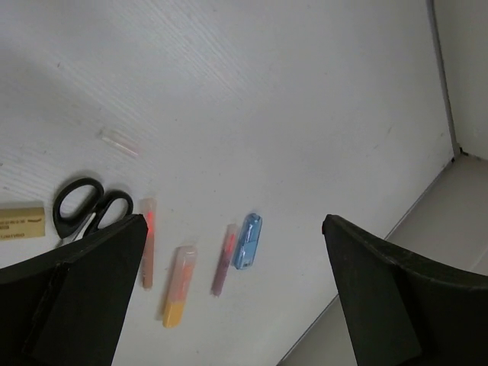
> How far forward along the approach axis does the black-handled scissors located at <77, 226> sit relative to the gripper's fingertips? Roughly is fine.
59 mm
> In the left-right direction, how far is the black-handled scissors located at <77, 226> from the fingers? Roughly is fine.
145 mm to the left
